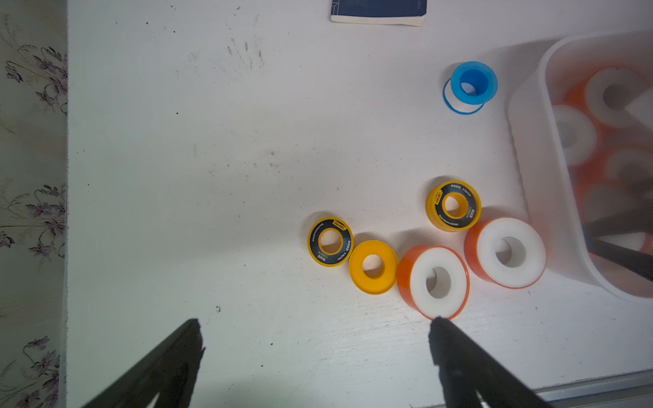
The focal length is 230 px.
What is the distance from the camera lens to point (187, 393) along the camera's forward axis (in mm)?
85

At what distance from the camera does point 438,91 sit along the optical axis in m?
0.30

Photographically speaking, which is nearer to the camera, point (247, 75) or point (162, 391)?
point (162, 391)

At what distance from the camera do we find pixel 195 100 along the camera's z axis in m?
0.33

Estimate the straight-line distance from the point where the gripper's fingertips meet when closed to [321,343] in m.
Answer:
0.20

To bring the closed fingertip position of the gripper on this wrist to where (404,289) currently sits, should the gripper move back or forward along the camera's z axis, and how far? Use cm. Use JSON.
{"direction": "forward", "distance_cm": 14.5}

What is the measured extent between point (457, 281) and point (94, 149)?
0.50 m

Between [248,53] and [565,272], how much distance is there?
45.9cm

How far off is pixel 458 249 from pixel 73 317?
486 millimetres

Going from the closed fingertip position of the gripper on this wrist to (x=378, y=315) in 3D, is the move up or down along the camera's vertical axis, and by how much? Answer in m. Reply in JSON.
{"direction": "down", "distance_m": 0.073}

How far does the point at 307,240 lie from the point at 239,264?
89 millimetres

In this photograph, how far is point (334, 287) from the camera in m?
0.27

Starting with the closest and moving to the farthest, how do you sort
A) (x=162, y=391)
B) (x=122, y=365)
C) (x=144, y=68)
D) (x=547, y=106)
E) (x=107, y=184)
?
(x=162, y=391) → (x=547, y=106) → (x=122, y=365) → (x=107, y=184) → (x=144, y=68)

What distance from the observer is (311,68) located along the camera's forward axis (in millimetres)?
319

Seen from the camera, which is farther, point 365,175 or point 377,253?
point 365,175

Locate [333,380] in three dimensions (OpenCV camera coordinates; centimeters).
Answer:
(1.2, 19.0, 25.9)

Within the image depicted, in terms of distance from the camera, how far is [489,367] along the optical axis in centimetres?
6.7

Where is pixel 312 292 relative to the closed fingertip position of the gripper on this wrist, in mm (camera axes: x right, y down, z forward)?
(-13, 52, 179)

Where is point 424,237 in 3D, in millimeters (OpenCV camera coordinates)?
(122, 41, 275)

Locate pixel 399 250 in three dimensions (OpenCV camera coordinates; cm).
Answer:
(9.2, 5.6, 27.5)

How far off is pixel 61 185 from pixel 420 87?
1.858 feet

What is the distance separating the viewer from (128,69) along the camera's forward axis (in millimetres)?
341

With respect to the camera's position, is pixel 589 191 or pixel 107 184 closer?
pixel 589 191

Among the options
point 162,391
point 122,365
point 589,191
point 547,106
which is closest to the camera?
point 162,391

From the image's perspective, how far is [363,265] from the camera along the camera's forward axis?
27.5 cm

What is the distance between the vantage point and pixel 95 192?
0.31 metres

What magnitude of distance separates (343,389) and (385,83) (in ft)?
1.16
